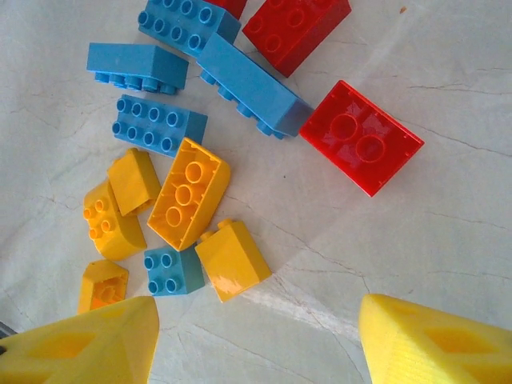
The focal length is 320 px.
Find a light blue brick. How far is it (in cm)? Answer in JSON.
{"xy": [138, 67], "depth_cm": 19.4}
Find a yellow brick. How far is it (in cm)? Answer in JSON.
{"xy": [234, 263], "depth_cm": 18.4}
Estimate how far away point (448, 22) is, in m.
0.145
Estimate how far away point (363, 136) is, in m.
0.142
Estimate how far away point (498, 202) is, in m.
0.138
